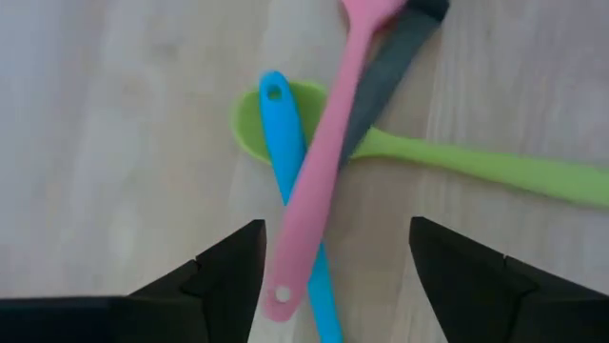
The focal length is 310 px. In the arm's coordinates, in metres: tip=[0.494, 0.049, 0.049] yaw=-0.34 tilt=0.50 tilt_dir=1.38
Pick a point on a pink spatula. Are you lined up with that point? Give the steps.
Pink spatula: at (319, 162)
Where the gripper would land: (334, 225)
Offset right in the image ≈ -0.007 m
Offset up in the image ≈ 0.027 m
Image right, in the arm's axes = (cos(yaw), sin(yaw)) = (cos(-0.34), sin(-0.34)) = (0.943, -0.333)
Image up, in the arm's axes = (-sin(yaw), cos(yaw)) = (0.333, 0.943)
Move = offset right × image right + offset up × image up = -0.007 × (0.943, -0.333) + 0.027 × (0.333, 0.943) = (0.002, 0.028) m
New position = tip + move = (0.494, 0.049) + (0.002, 0.028) = (0.496, 0.077) m
Length of the move = √(0.002² + 0.028²) = 0.028 m
Lined up (within 0.02 m)? 0.028 ≥ 0.02, so no
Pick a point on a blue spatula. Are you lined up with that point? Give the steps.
Blue spatula: at (284, 138)
Where the gripper would land: (334, 225)
Offset right in the image ≈ -0.023 m
Offset up in the image ≈ 0.040 m
Image right, in the arm's axes = (cos(yaw), sin(yaw)) = (cos(-0.34), sin(-0.34)) = (0.943, -0.333)
Image up, in the arm's axes = (-sin(yaw), cos(yaw)) = (0.333, 0.943)
Move = offset right × image right + offset up × image up = -0.023 × (0.943, -0.333) + 0.040 × (0.333, 0.943) = (-0.008, 0.045) m
New position = tip + move = (0.494, 0.049) + (-0.008, 0.045) = (0.486, 0.094) m
Length of the move = √((-0.008)² + 0.045²) = 0.046 m
Lined up (within 0.02 m)? 0.046 ≥ 0.02, so no
